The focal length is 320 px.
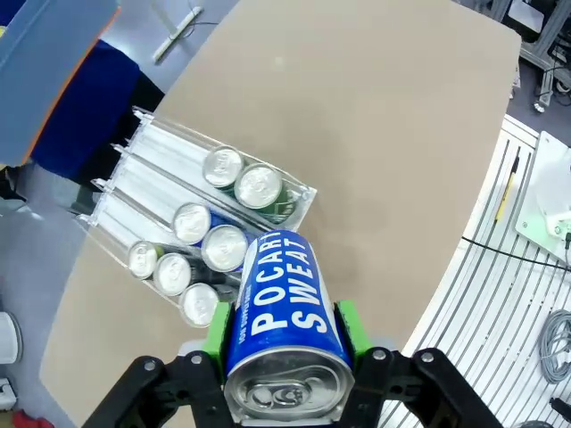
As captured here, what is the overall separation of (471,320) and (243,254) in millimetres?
456

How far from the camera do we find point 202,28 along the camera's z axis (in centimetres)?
171.1

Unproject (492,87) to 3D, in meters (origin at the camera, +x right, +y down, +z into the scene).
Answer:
(0.350, -0.243, 0.446)

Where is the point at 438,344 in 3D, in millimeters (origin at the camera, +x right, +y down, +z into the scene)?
(273, 217, 528)

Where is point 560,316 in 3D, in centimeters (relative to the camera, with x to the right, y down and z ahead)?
(54.1, 17.8, 46.5)

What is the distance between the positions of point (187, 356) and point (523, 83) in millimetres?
1900

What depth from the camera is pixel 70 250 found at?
1686 mm

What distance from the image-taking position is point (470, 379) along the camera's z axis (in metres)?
0.503

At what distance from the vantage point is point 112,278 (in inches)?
20.81

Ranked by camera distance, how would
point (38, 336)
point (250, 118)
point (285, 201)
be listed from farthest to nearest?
point (38, 336), point (250, 118), point (285, 201)

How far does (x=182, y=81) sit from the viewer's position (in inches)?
22.23

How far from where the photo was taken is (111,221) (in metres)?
0.544

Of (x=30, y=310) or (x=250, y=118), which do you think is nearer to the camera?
(x=250, y=118)

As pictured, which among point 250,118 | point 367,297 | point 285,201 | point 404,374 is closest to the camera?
point 404,374

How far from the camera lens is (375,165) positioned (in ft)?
1.527

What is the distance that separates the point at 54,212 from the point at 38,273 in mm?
446

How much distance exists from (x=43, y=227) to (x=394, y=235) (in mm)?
2301

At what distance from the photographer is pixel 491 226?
54.3 centimetres

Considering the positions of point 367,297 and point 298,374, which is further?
point 367,297

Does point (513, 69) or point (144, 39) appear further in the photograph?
point (144, 39)

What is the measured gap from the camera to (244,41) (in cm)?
55.0

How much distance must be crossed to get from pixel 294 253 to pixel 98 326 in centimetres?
54.2

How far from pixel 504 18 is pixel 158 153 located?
1.661 m
